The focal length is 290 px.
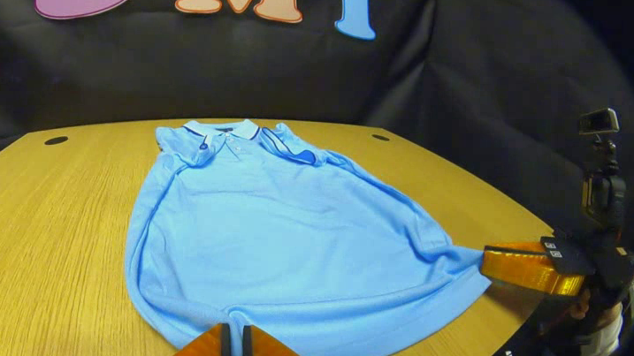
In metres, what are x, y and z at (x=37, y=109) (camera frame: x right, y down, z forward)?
(-0.657, -0.239, 0.426)

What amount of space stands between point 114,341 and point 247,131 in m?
0.486

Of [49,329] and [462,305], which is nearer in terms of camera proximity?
[49,329]

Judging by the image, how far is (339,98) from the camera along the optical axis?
0.842 meters

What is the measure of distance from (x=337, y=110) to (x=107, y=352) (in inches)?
33.69

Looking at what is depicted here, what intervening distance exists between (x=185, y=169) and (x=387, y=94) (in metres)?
0.769

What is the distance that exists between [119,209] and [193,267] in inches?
5.12

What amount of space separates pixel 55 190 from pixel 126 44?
1.524ft

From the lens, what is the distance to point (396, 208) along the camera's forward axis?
347 millimetres

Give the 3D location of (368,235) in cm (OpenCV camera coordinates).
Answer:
(5.7, 6.8, 29.7)

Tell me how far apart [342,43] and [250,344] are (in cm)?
85.4

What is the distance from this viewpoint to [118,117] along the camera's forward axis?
563mm

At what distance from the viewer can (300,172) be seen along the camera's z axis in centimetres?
41.8

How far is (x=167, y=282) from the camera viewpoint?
170mm

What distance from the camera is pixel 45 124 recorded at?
45.7cm

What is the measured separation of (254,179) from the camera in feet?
1.202

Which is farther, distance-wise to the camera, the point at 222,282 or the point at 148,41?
the point at 148,41

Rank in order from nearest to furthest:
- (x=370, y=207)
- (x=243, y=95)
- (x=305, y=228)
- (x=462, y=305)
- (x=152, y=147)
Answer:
(x=462, y=305) < (x=305, y=228) < (x=370, y=207) < (x=152, y=147) < (x=243, y=95)

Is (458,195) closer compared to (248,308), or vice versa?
(248,308)

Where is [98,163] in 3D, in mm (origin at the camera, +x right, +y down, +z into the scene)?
(-328, -38, 340)

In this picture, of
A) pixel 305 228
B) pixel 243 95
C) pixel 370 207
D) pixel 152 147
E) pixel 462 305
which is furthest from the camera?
pixel 243 95

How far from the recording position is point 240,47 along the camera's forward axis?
0.634 m

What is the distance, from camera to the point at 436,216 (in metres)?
0.385
